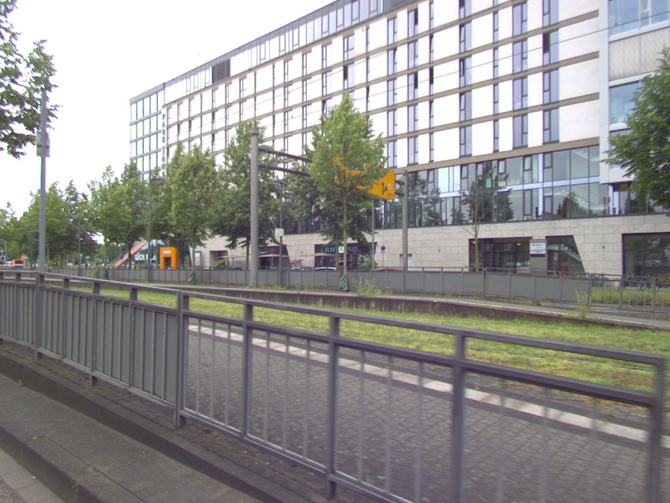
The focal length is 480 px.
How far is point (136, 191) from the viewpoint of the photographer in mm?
51485

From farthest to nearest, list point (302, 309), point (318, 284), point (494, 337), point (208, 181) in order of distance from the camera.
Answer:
point (208, 181)
point (318, 284)
point (302, 309)
point (494, 337)

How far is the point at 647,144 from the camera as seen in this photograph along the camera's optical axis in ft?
70.0

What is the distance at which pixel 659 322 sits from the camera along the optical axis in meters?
10.7

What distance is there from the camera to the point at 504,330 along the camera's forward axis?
31.2 ft

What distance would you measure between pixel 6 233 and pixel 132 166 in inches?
573

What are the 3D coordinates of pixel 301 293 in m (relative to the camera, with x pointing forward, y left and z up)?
(16.14, 1.16, -1.40)

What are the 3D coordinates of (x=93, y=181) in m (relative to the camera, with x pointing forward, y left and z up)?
(29.94, 15.44, 4.36)

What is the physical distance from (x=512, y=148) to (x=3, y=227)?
45232 mm

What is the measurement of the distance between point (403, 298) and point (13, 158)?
10301 mm

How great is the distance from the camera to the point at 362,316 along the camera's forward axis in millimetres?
12187

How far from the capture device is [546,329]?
953cm

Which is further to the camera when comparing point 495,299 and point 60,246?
point 60,246

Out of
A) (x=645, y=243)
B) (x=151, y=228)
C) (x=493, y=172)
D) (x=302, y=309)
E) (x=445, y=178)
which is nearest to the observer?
(x=302, y=309)

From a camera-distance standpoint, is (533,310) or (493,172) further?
(493,172)

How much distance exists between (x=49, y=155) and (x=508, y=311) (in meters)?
9.67

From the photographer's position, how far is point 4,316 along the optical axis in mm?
5926

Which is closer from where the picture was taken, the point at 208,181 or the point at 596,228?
the point at 208,181

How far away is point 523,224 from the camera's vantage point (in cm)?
3793

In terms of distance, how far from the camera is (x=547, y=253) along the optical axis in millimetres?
36236

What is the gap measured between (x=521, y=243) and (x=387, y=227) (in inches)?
479

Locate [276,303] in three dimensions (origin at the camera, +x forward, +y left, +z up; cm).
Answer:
(1621, 202, -174)

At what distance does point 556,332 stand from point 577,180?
100 feet
